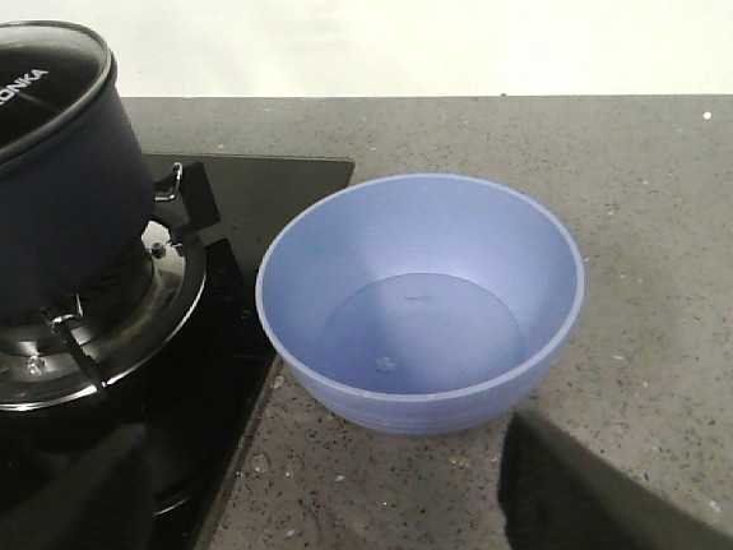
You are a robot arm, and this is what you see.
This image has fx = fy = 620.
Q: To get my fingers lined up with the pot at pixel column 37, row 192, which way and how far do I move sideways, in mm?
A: Approximately 129 mm to the left.
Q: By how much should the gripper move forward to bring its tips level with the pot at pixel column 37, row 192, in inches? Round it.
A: I'd say 7 in.
